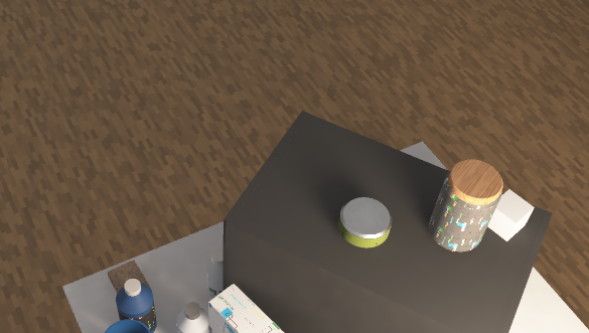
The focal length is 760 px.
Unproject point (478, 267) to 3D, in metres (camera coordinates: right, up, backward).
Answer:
(0.298, -0.163, -1.232)

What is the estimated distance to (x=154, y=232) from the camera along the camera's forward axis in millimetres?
2641

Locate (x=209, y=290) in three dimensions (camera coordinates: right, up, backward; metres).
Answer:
(-0.172, -0.252, -1.532)

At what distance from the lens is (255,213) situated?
126.7 cm

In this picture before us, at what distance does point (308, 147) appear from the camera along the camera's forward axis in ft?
4.508

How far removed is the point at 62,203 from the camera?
2.692m

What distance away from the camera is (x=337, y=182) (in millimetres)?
1325

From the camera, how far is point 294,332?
1.398 meters

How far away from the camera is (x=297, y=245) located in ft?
4.041

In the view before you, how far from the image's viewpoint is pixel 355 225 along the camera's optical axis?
122.4 centimetres

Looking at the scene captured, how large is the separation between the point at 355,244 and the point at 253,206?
0.185 metres

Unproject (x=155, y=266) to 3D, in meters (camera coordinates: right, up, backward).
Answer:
(-0.293, -0.210, -1.586)

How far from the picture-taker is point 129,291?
4.504 feet
